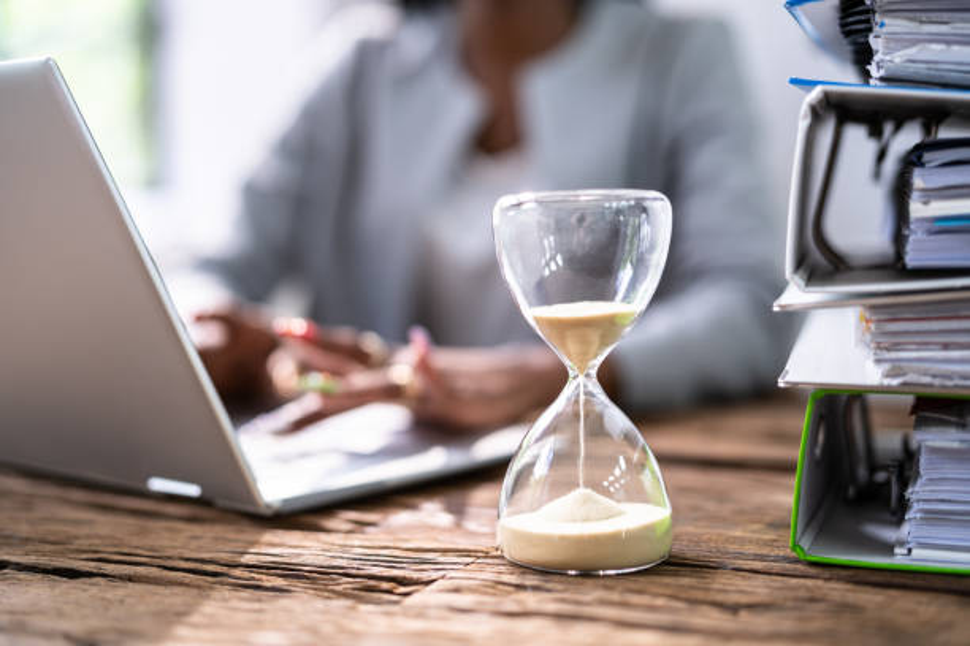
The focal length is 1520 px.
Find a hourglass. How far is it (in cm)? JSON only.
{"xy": [582, 431], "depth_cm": 66.1}
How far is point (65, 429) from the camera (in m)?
0.779
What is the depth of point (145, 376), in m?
0.703
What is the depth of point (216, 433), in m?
0.695
